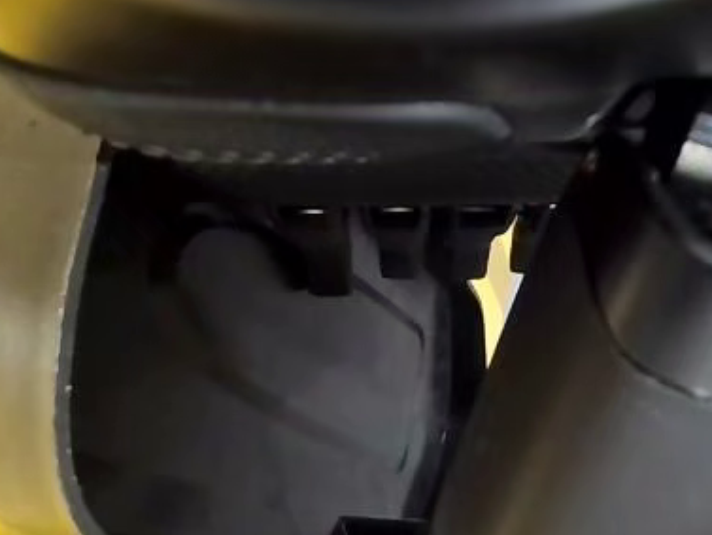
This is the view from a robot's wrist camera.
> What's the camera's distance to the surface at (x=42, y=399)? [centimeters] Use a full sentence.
The distance between the lens and the surface at (x=42, y=399) is 9 cm.
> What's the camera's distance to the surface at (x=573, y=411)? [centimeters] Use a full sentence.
The distance between the lens and the surface at (x=573, y=411) is 6 cm.
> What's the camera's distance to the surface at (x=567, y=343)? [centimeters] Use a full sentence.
The distance between the lens and the surface at (x=567, y=343) is 6 cm.
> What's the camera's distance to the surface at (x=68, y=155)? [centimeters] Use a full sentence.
The distance between the lens and the surface at (x=68, y=155) is 9 cm.
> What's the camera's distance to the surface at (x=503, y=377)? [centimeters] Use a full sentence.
The distance between the lens and the surface at (x=503, y=377) is 7 cm.
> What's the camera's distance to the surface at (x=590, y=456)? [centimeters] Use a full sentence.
The distance between the lens and the surface at (x=590, y=456) is 6 cm.
